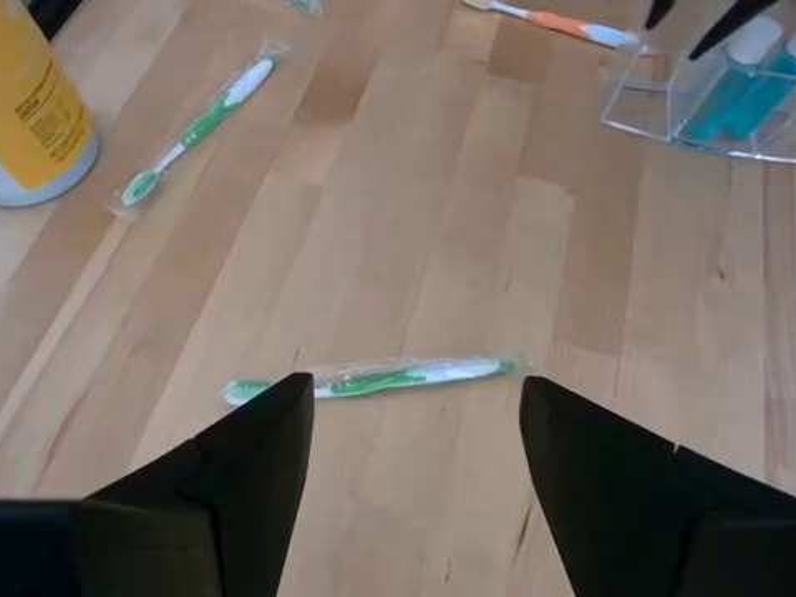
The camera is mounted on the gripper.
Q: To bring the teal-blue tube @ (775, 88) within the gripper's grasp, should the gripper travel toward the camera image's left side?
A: no
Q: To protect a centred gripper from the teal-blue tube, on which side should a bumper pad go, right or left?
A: right
